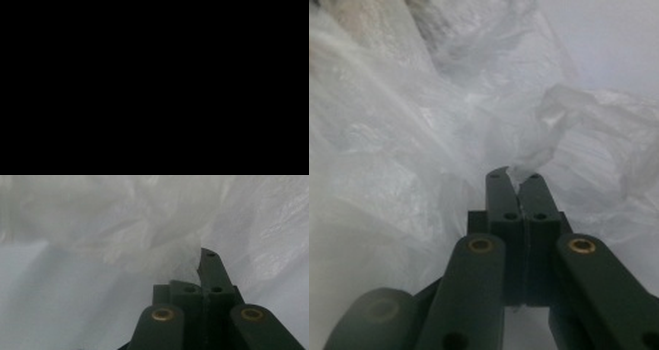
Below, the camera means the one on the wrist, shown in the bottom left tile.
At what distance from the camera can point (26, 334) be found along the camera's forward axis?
0.14m

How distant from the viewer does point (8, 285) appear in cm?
15.1

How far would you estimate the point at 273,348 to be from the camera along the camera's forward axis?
0.201 feet

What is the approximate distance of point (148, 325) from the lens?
0.226 ft

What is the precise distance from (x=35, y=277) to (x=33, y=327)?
27 millimetres

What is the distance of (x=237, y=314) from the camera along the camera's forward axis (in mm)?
73

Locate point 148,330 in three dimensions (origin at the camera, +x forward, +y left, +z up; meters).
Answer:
(0.067, 0.001, -0.017)

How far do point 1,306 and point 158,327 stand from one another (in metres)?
0.11

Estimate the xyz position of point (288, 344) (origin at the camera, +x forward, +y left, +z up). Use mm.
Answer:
(62, -31, -19)

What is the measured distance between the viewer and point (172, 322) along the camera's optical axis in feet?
0.23

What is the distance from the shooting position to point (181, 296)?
0.263ft

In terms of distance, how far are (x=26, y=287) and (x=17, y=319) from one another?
1.7 centimetres

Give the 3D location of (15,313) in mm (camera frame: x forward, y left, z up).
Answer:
(147, 73, -26)

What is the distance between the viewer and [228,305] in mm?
80

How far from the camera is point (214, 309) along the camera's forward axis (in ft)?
0.26

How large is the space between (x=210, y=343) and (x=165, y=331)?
2.1 centimetres
